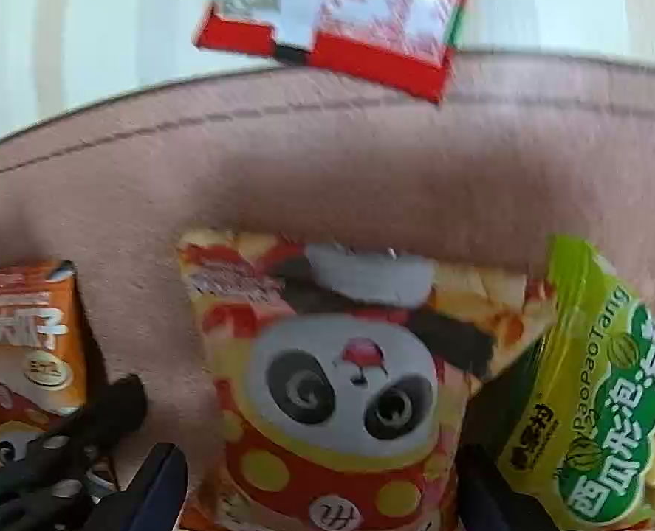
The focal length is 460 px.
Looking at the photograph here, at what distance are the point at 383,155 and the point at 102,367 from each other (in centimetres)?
12.2

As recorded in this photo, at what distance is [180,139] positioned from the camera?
0.124m

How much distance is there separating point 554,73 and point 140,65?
11.3 cm

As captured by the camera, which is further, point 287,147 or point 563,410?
point 287,147

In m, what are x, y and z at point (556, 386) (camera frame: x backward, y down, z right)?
(-0.097, 0.028, 0.055)

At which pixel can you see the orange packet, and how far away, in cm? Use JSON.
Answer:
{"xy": [24, 346], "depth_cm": 14.4}

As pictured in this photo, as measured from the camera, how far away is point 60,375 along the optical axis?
142mm

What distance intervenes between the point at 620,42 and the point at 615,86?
12mm

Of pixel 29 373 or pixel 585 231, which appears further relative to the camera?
pixel 29 373

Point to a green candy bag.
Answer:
(638, 406)

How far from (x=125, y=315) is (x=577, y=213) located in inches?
5.50

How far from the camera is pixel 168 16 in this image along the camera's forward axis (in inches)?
4.45

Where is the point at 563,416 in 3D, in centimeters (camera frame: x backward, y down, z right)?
(-9.5, 3.5, 5.8)

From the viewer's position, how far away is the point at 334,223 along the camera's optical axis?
0.388 ft

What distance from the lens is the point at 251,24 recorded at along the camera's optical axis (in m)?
0.109

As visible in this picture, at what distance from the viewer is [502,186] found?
104mm

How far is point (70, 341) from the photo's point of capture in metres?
0.143

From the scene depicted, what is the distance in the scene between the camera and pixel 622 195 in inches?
3.75

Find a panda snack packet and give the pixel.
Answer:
[328, 398]
